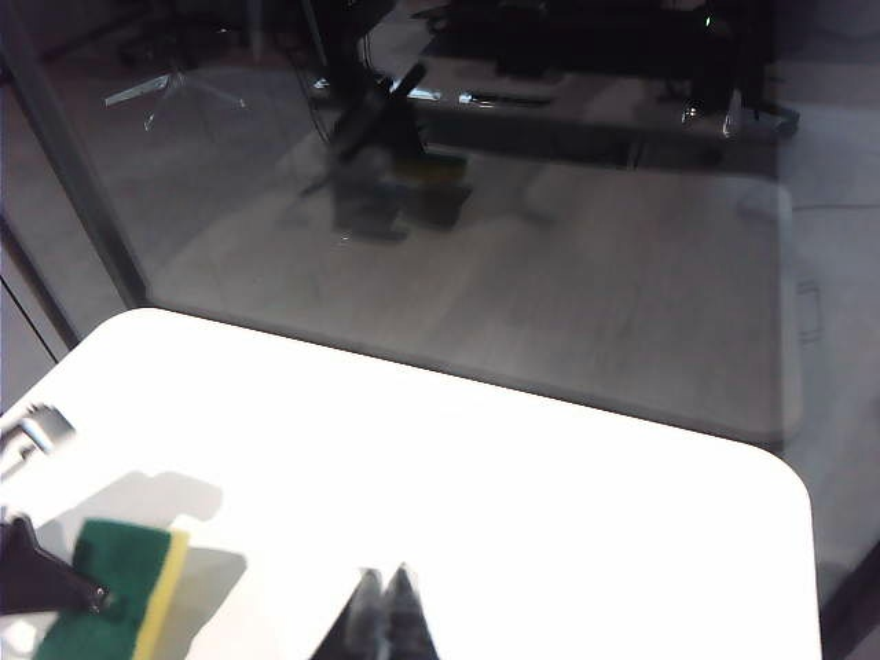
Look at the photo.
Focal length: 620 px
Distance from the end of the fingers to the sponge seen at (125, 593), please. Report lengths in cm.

Approx. 40.2 cm.

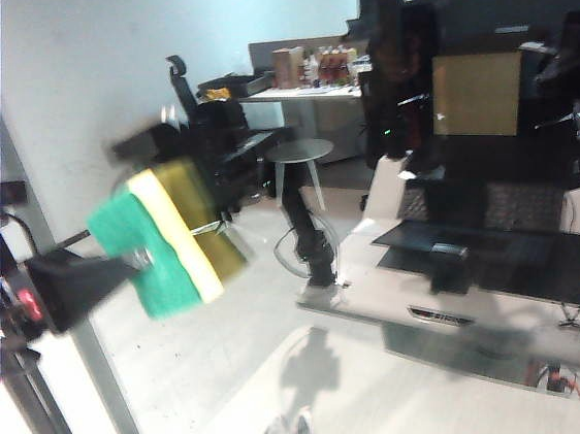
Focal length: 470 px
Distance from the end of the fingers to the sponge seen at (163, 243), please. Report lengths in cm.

Approx. 30.0 cm.

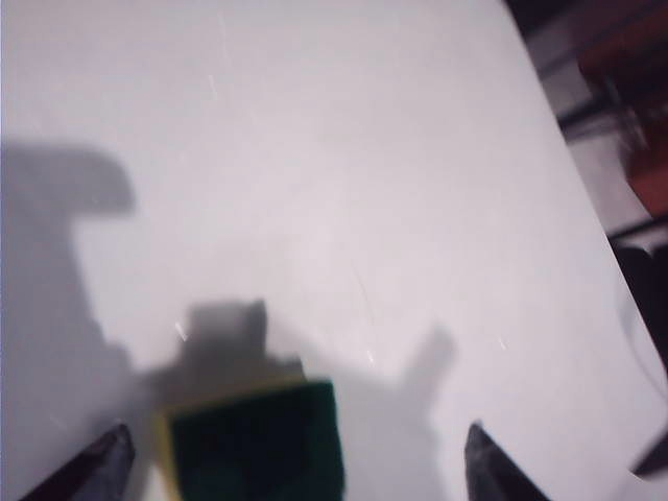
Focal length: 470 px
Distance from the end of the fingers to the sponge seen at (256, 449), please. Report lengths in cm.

Approx. 8.9 cm.

